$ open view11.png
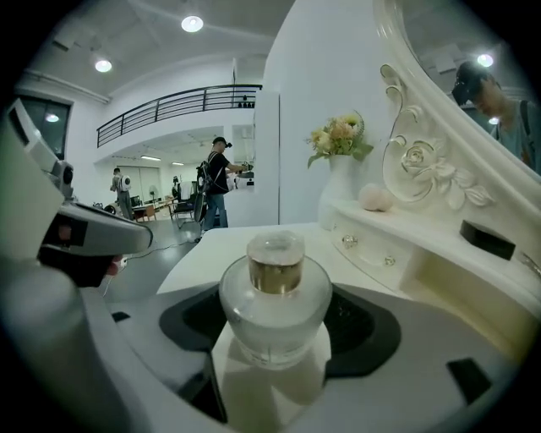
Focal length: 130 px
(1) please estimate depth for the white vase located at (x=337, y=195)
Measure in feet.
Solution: 1.0 feet
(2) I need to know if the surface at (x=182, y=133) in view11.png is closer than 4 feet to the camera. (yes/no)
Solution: No
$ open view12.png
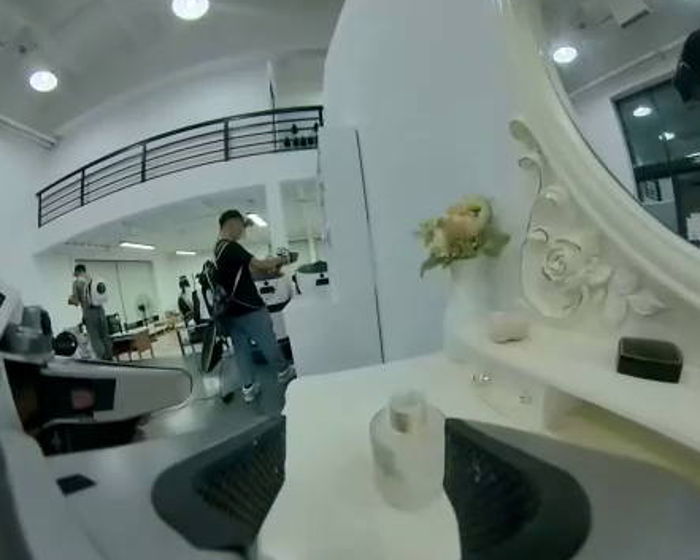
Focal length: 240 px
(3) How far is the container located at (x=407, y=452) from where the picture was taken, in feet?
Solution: 0.5 feet
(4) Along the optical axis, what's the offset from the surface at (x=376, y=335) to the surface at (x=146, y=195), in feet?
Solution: 5.0 feet
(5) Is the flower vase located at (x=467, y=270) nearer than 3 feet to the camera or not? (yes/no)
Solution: Yes
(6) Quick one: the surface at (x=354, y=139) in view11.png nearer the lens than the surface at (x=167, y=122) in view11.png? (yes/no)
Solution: Yes
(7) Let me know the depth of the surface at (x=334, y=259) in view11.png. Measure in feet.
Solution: 0.7 feet
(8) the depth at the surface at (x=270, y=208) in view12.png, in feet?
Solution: 10.9 feet
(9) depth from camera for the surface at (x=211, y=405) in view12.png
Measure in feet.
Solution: 6.2 feet
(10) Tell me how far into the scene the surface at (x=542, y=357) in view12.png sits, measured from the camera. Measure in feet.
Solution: 0.7 feet
